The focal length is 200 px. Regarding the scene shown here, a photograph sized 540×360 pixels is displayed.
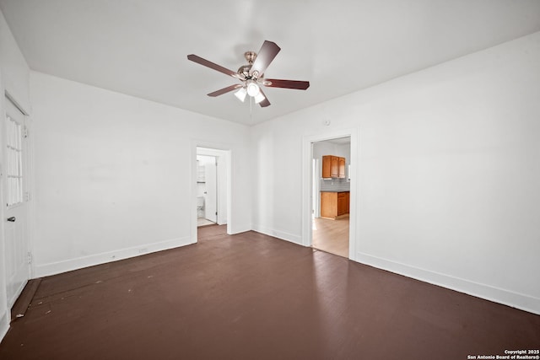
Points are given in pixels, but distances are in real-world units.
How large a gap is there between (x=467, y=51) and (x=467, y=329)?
9.12 ft

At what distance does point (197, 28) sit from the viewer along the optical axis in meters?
1.84

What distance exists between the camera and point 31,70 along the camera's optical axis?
8.36ft

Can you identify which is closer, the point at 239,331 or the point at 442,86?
the point at 239,331

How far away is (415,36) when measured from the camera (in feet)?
6.38

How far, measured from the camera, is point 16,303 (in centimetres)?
206

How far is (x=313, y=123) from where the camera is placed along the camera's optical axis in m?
3.76

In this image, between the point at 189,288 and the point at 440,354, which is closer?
the point at 440,354

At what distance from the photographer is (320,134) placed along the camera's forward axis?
3.66m

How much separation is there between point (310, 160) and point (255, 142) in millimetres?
1699

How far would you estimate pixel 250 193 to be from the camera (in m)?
5.09

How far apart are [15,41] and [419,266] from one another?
5.22m

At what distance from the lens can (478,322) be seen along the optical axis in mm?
1812

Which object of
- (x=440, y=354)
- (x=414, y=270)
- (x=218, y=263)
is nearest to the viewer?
(x=440, y=354)

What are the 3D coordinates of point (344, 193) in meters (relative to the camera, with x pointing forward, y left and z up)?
(6.73, -2.53, -0.46)

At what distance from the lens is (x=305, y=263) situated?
10.2ft

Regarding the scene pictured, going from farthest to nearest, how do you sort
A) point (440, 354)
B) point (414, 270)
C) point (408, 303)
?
point (414, 270)
point (408, 303)
point (440, 354)

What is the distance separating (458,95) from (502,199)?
4.01 ft

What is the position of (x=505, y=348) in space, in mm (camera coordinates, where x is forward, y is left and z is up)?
(1531, -1813, -1298)

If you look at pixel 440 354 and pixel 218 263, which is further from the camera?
pixel 218 263

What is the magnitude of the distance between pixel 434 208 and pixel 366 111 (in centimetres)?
161

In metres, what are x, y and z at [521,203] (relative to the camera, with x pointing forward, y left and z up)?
(1.99, -2.50, -0.24)

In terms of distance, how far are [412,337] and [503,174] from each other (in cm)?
189
